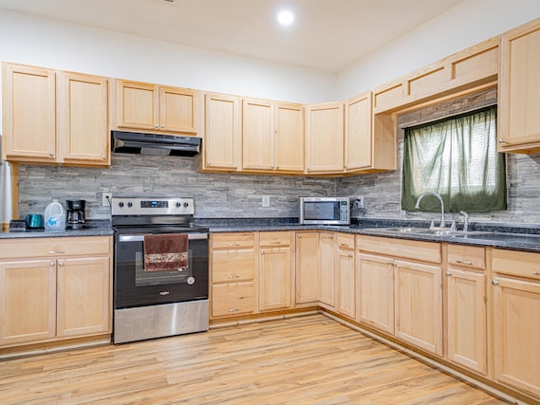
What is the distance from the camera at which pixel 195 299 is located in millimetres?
3318

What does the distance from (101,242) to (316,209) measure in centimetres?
217

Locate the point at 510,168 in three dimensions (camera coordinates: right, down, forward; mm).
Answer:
(1757, -250, 2696)

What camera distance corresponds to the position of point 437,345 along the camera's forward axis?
2500 millimetres

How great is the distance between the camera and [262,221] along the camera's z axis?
4.24 m

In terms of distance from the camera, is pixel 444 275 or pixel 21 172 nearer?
pixel 444 275

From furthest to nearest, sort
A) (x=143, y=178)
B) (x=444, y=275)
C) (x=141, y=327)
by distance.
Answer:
(x=143, y=178) > (x=141, y=327) > (x=444, y=275)

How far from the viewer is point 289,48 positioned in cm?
395

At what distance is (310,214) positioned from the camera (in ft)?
13.5

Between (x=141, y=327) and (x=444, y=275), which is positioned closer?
(x=444, y=275)

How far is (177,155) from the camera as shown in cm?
379

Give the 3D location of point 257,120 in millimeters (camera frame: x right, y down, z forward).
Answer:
(-127, -855, 3929)

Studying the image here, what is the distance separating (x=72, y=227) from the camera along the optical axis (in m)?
3.28

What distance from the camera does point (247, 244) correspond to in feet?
11.7

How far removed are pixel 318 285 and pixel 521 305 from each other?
2049 millimetres

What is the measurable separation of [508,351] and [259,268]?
211cm

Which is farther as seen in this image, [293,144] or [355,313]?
[293,144]

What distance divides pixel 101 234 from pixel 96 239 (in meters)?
0.05

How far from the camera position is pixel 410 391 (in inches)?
88.9

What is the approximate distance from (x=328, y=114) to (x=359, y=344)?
2346 millimetres

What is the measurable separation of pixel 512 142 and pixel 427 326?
1344 mm

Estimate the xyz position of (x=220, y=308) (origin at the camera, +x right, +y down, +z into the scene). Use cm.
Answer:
(-45, 98, 345)

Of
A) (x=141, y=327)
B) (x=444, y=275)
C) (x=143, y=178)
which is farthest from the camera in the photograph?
(x=143, y=178)
